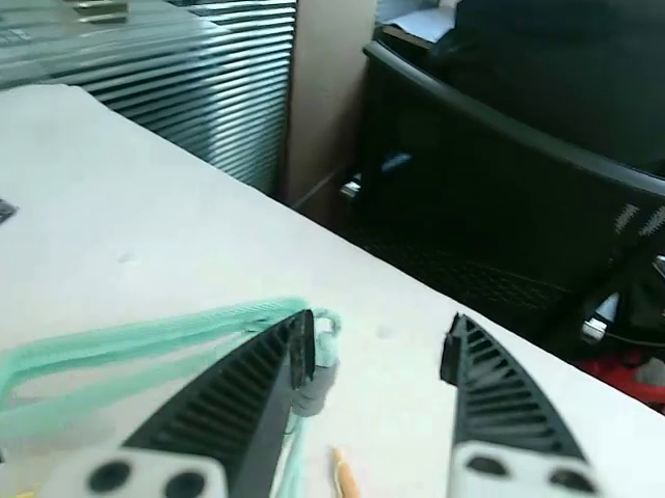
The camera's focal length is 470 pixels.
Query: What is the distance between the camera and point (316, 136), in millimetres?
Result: about 1645 mm
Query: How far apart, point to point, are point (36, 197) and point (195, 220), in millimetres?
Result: about 172 mm
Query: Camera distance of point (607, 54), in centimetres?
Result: about 62.7 cm
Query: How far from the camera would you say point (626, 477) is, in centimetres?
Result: about 43.4 cm
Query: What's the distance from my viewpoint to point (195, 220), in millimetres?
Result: about 560 mm
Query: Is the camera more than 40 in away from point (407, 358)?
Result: no
